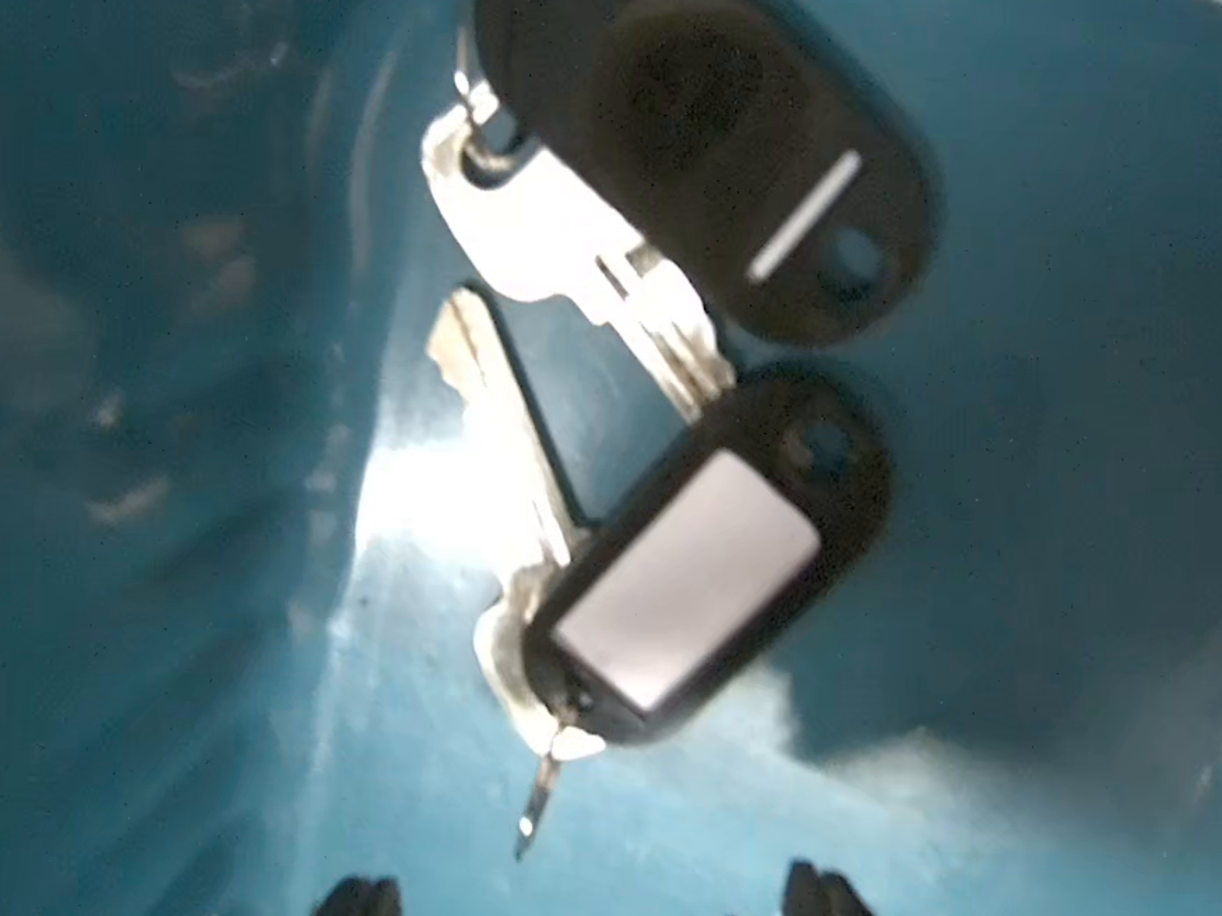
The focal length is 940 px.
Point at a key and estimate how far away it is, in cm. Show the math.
Pixel: (545, 239)
Endpoints: (427, 130), (714, 398)
Apparent size = √((714 - 427)² + (398 - 130)²) = 393 px
Physical size ≈ 3.8 cm
Distance = focal length × physical size / apparent size = 940 × 3.8 / 393 = 9.1 cm
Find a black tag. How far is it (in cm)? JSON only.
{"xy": [665, 70], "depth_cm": 8.4}
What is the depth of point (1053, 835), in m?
0.105
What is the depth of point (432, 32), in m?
0.089
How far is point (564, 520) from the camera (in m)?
0.106
